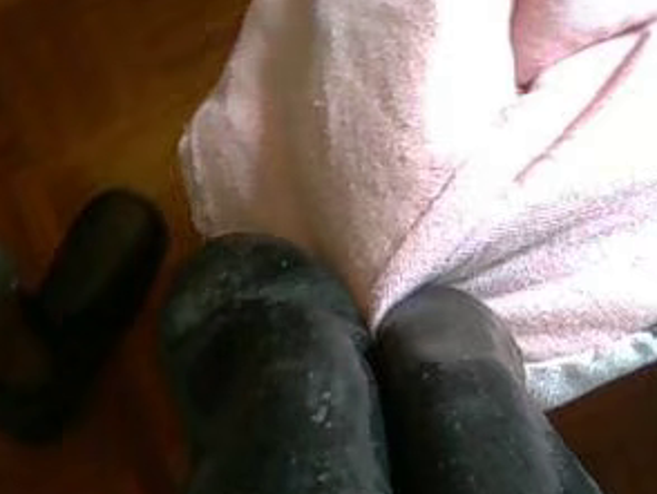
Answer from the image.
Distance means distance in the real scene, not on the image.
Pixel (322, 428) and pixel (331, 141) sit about 4.5 centimetres from each other.
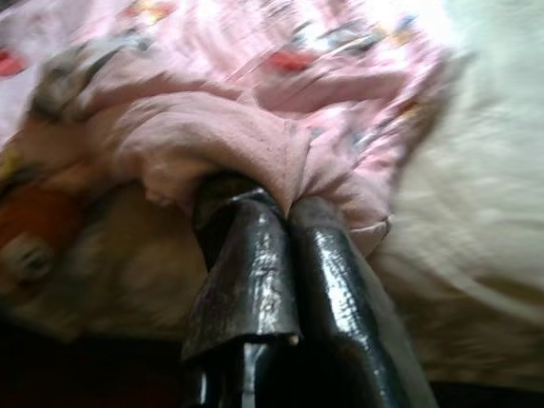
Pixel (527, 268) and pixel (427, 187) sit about 13.0 centimetres from each other.
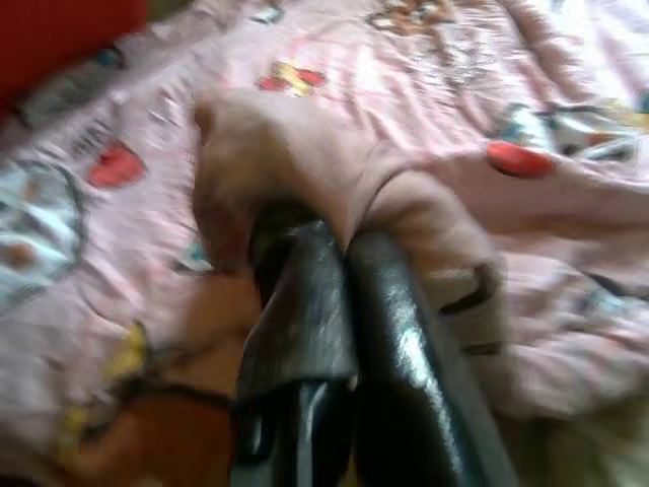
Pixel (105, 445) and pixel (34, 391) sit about 9.2 centimetres from each other.
